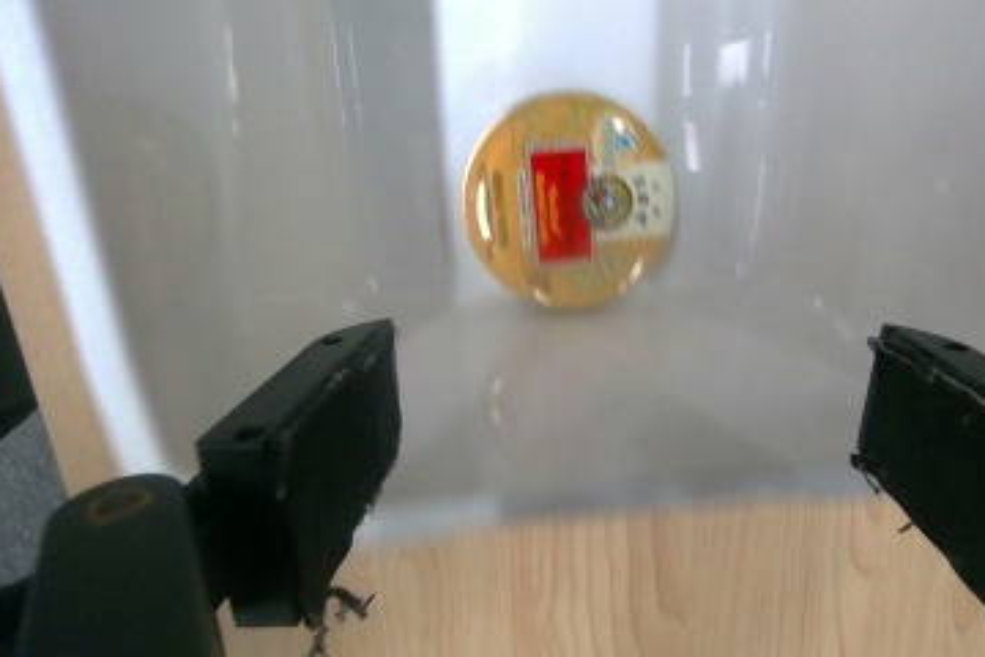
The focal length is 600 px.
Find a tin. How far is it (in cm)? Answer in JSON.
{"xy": [567, 198], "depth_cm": 19.9}
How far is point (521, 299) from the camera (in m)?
0.231
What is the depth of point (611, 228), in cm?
20.4
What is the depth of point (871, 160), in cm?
23.1
